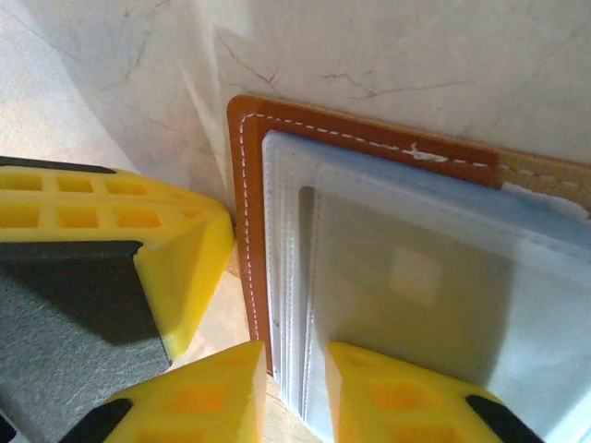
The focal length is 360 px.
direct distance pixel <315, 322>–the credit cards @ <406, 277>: 3 cm.
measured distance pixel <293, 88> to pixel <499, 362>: 7 cm.
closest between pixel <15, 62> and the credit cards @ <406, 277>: The credit cards @ <406, 277>.
